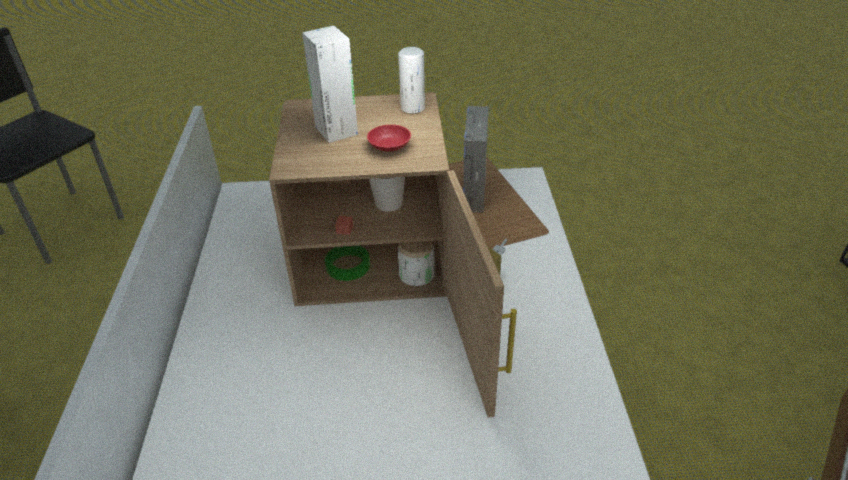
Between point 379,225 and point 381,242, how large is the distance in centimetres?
5.1

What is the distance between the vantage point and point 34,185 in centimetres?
347.9

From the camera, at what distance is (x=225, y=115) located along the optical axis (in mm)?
4002

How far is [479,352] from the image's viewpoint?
1254 mm

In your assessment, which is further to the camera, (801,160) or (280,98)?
(280,98)

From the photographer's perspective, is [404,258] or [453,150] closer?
[404,258]

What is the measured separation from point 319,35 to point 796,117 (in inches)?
135.29

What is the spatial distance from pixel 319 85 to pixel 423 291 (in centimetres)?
50.4

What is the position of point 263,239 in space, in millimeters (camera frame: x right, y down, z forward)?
(-400, -1, 1697)

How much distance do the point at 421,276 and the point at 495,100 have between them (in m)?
2.75

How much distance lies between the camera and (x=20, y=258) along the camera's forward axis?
3.03 m

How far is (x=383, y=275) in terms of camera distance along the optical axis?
156.9 cm

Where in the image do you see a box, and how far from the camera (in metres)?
(475, 157), 1.655 metres

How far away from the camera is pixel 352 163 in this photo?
133.5 cm

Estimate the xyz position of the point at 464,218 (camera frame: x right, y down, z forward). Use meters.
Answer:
(0.072, -0.038, 1.211)

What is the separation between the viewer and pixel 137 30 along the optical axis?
197.97 inches

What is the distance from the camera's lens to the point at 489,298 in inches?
43.66

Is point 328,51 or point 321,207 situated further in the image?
point 321,207
